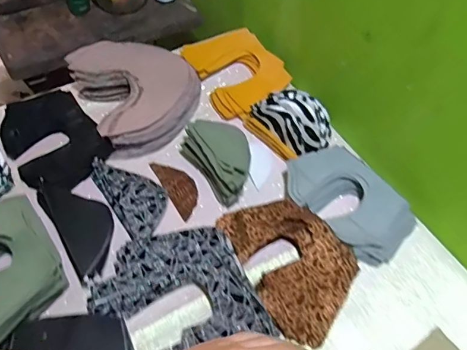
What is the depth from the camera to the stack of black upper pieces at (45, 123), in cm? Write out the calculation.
Edge pixels: (9, 103), (74, 187)
Real size across the line of sight ~ 15.8 cm
Size in the image = sqrt((74 - 9)**2 + (187 - 103)**2) = 106 px
Focal length ~ 460 px
Distance from the camera = focal length * real size / size in the image = 460 * 15.8 / 106 = 68.6 cm
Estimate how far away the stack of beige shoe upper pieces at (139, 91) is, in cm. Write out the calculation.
Edge pixels: (73, 87), (201, 87)
Real size across the line of sight ~ 20.3 cm
Size in the image = 201 - 73 = 128 px
Distance from the camera = focal length * real size / size in the image = 460 * 20.3 / 128 = 73.0 cm
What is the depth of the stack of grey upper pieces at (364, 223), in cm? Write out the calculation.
Edge pixels: (290, 160), (394, 255)
Real size across the line of sight ~ 19.3 cm
Size in the image = sqrt((394 - 290)**2 + (255 - 160)**2) = 141 px
Distance from the camera = focal length * real size / size in the image = 460 * 19.3 / 141 = 63.0 cm
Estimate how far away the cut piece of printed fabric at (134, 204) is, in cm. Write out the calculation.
Edge pixels: (98, 159), (150, 236)
Real size across the line of sight ~ 12.9 cm
Size in the image = sqrt((150 - 98)**2 + (236 - 159)**2) = 93 px
Distance from the camera = focal length * real size / size in the image = 460 * 12.9 / 93 = 63.8 cm
